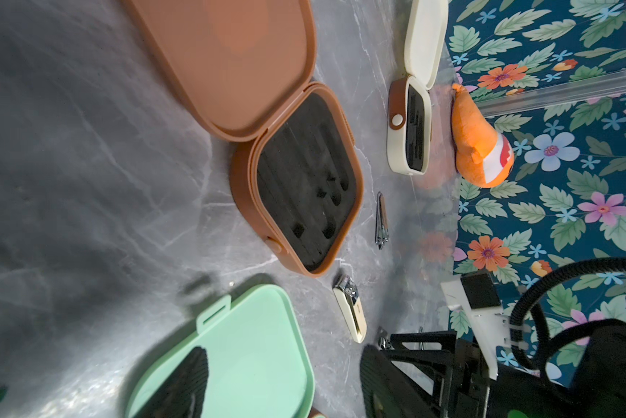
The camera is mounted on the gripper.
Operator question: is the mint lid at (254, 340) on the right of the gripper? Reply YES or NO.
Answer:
NO.
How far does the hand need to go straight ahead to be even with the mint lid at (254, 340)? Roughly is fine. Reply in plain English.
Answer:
Roughly 47 millimeters.
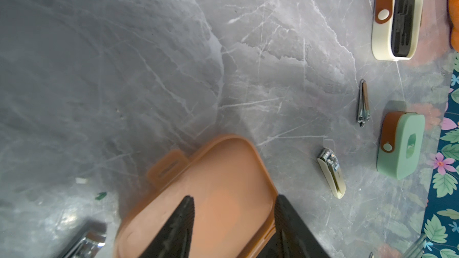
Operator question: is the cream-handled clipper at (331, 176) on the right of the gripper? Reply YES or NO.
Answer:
YES.
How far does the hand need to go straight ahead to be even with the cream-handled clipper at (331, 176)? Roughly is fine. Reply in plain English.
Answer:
Roughly 92 millimeters.
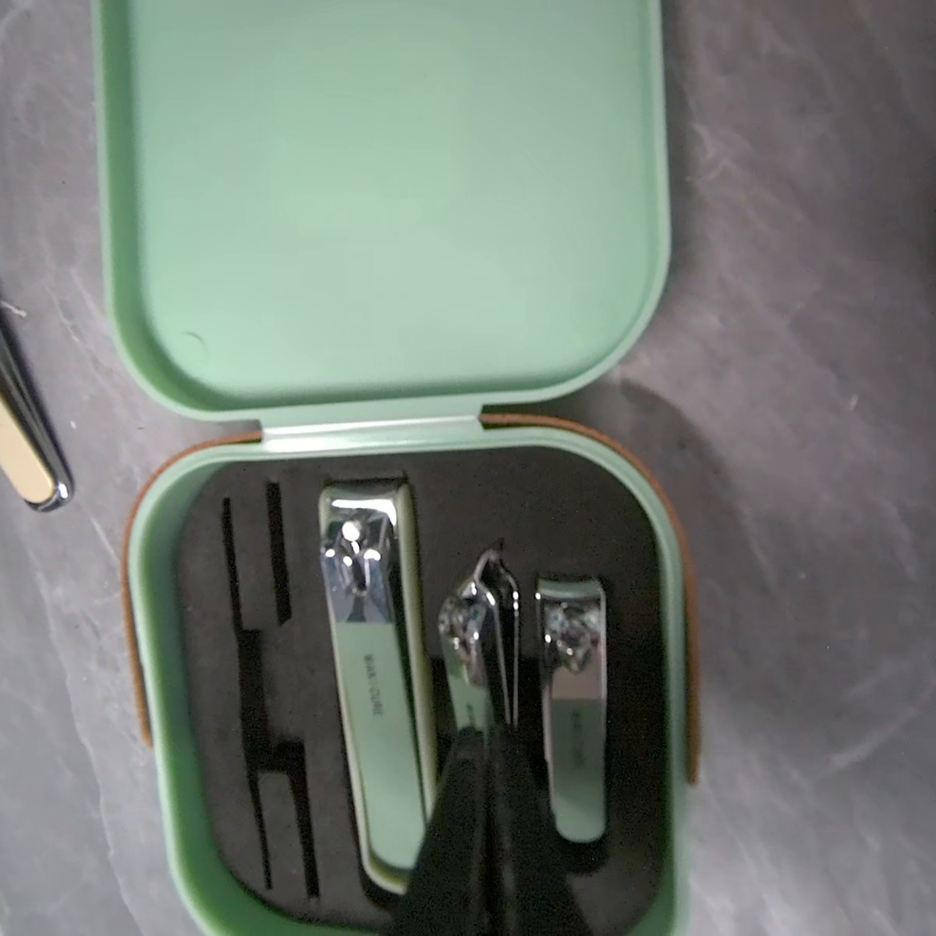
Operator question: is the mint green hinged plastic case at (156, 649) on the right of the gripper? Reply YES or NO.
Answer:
NO.
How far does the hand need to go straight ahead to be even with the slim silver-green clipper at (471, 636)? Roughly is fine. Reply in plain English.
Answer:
Roughly 14 millimeters.
